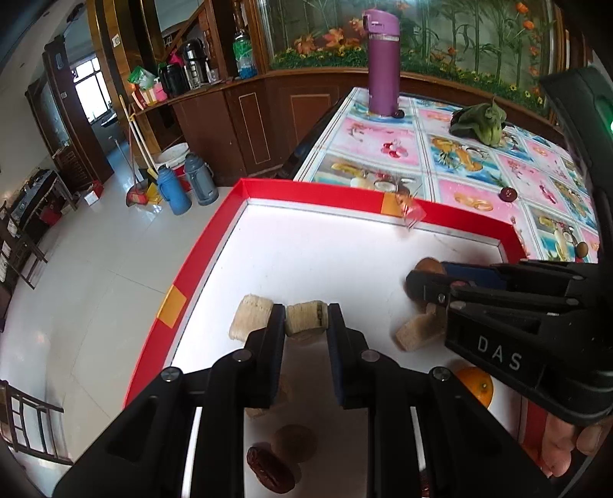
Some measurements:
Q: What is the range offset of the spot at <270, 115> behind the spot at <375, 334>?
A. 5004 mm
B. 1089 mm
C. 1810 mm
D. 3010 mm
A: B
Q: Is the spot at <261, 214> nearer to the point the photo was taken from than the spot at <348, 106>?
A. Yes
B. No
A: A
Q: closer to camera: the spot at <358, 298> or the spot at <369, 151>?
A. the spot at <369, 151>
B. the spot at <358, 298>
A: B
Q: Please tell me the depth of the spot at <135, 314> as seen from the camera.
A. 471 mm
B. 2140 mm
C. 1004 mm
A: C
